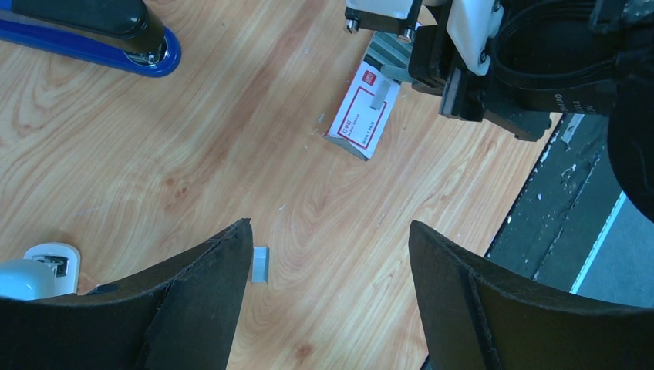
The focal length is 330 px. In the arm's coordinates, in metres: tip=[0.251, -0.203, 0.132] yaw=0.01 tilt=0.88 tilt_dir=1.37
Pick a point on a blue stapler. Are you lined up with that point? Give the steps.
Blue stapler: at (107, 32)
Where the gripper would land if lowered vertically: (291, 203)
Gap right in the image ≈ -0.108 m
Gap up in the image ≈ 0.098 m
Image right, in the arm's axes = (cos(yaw), sin(yaw)) = (cos(0.01), sin(0.01)) = (1.000, 0.010)
Image up, in the arm's axes = (-sin(yaw), cos(yaw)) = (-0.010, 1.000)
Move = gap right × image right + gap up × image up = -0.108 × (1.000, 0.010) + 0.098 × (-0.010, 1.000) = (-0.109, 0.097) m
Goal = tip + move = (0.251, -0.203) + (-0.109, 0.097) = (0.142, -0.106) m
Distance to move = √((-0.109)² + 0.097²) = 0.146 m
Lined up (within 0.02 m)? 0.146 ≥ 0.02, so no
